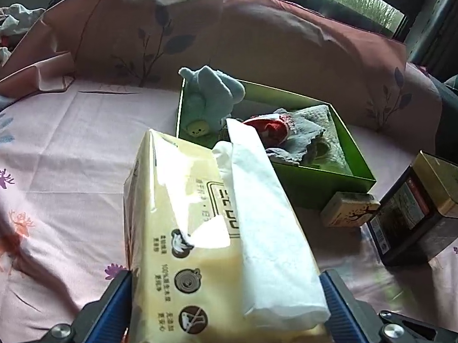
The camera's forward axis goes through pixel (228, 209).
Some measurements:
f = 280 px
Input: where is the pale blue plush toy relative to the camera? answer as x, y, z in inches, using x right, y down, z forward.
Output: (-0.9, -5.7, 13.7)
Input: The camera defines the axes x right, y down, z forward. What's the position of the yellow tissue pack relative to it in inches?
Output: (-0.7, 0.3, 3.9)
